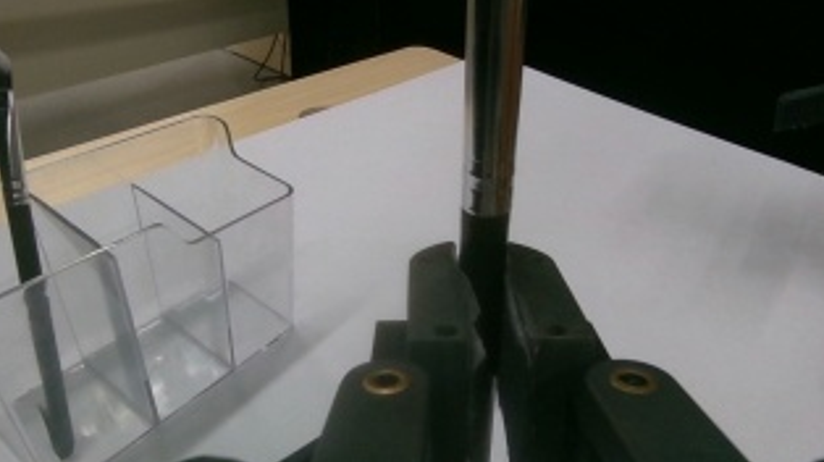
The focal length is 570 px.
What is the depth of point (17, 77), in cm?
127.4
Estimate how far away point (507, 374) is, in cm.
8.9
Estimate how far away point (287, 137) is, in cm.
45.9
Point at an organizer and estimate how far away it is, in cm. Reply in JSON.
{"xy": [153, 305], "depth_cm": 20.9}
